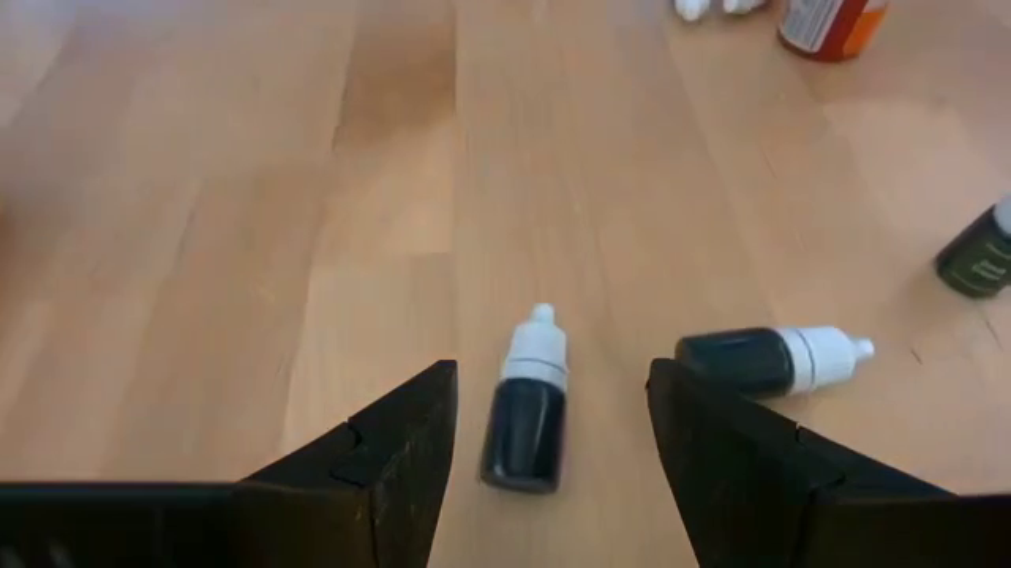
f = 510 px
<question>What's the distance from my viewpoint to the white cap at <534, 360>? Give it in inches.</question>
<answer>Roughly 5.0 in from the viewpoint.</answer>
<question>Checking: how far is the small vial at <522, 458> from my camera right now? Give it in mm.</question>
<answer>115 mm, roughly.</answer>
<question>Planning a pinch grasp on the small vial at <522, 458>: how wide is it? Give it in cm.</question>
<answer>Maybe 1.7 cm.</answer>
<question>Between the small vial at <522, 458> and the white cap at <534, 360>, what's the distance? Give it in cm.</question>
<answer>2.4 cm or so.</answer>
